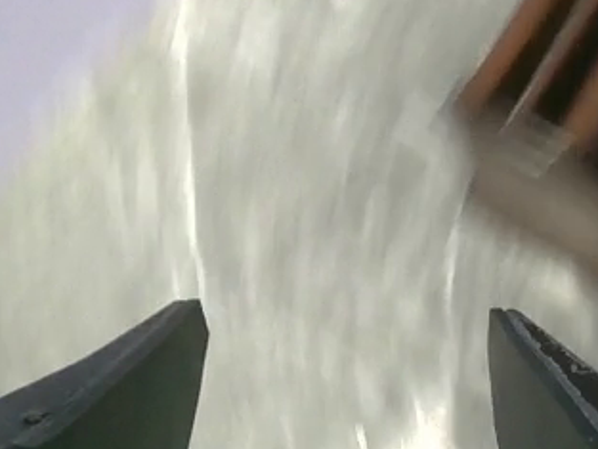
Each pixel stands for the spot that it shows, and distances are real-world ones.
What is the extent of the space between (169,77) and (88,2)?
61mm

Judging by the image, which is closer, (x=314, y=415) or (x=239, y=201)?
(x=314, y=415)

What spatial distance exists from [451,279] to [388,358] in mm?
49

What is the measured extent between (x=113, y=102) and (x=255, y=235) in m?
0.124

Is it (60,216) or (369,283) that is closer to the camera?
(369,283)

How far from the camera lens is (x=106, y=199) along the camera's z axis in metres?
0.435

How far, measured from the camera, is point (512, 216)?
345mm

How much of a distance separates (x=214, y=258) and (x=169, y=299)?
0.108ft

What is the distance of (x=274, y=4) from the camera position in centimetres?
42.8

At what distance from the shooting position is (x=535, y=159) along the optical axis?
23.2 cm

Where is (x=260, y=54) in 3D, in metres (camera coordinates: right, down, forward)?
(-0.021, -0.095, 0.424)

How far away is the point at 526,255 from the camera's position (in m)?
0.351

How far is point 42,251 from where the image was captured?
1.447 feet

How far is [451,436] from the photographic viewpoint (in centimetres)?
34.4

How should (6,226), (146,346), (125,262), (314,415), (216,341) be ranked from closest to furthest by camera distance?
(146,346)
(314,415)
(216,341)
(125,262)
(6,226)

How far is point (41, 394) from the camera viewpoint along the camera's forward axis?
0.324ft

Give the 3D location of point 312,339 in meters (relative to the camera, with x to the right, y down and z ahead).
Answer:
(0.007, 0.058, 0.377)

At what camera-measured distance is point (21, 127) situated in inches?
18.31

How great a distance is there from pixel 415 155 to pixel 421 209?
0.029m

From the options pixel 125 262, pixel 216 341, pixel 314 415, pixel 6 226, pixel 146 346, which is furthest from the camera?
pixel 6 226

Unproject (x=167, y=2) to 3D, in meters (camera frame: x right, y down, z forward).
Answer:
(-0.077, -0.131, 0.452)

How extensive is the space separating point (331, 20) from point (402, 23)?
0.132 feet

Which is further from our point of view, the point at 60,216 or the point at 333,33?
the point at 60,216
